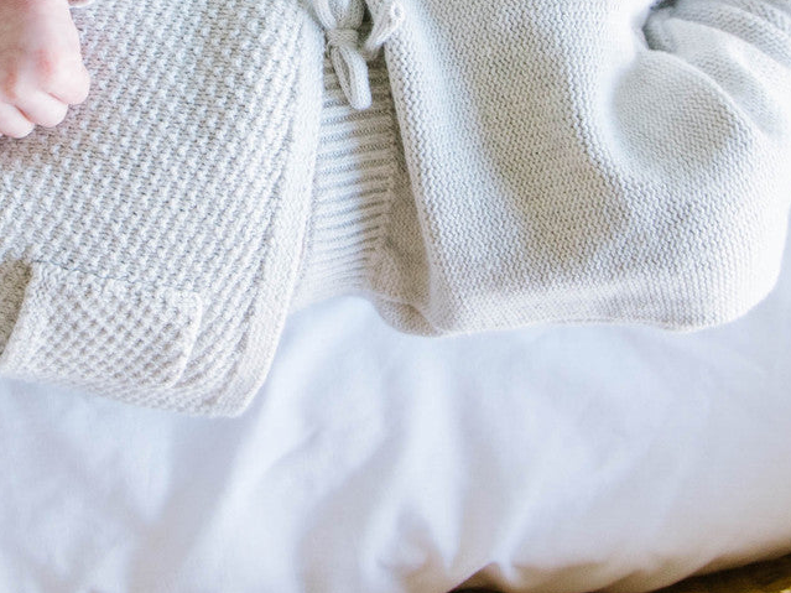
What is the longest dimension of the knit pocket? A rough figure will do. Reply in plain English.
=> Lengthwise, the knit pocket comes in at around 6 centimeters.
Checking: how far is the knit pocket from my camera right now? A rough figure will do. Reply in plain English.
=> The scene depth at the knit pocket is 62 centimeters.
